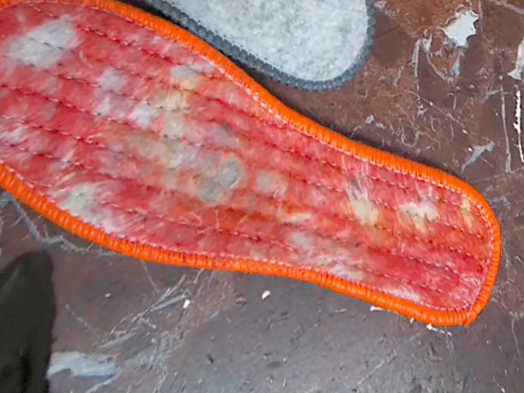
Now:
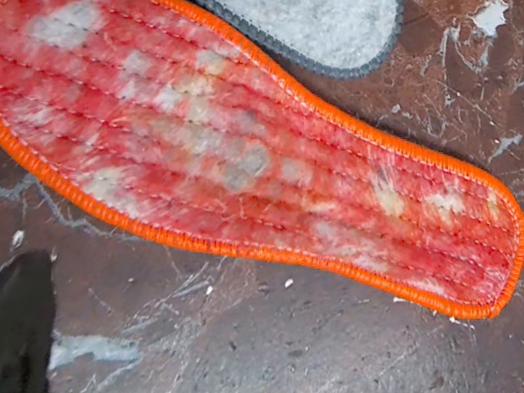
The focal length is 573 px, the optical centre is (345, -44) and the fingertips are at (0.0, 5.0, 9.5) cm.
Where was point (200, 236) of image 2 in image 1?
[176, 249]
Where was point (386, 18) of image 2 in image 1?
[358, 30]
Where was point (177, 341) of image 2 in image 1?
[155, 355]
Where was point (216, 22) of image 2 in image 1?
[190, 38]
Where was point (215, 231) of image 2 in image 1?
[191, 244]
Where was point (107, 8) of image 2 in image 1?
[82, 27]
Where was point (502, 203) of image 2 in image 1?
[476, 210]
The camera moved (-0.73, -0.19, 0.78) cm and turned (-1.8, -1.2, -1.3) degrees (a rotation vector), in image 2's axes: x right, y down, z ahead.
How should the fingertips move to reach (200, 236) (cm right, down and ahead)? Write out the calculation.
In image 1: (176, 249)
Lens distortion: small, but non-square pixels can throw off triangulation
Estimated depth ≈ 20.2 cm
Right of the camera ≈ -5.1 cm
Down from the camera ≈ 9.2 cm
From the fingertips = (right, down, depth) − fingertips = (-5.1, 9.2, 20.2) − (0.0, 5.0, 9.5) = (-5.1, 4.2, 10.7) cm
Between the fingers? no
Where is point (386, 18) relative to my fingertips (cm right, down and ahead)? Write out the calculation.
In image 1: (358, 30)
Lens distortion: small
Without the rotation = (358, 30) rotated by (1.8, 1.2, 1.3) degrees = (368, 12)
Disparity in x = 368 − 386 = -18 px
Pixels from centre = 368 − 345 = 23 px
Depth = (focal length × move right − pixels from centre × move ahead) ÷ disparity = (573 × (-0.73) − 23 × 0.78) ÷ (-18) = (-418.29 − 17.94) ÷ (-18) = -436.23 ÷ (-18) = 24.2 cm
Right of the camera ≈ 1.7 cm
Down from the camera ≈ 2.4 cm
From the fingertips = (right, down, depth) − fingertips = (1.7, 2.4, 24.2) − (0.0, 5.0, 9.5) = (1.7, -2.6, 14.7) cm
Between the fingers? no
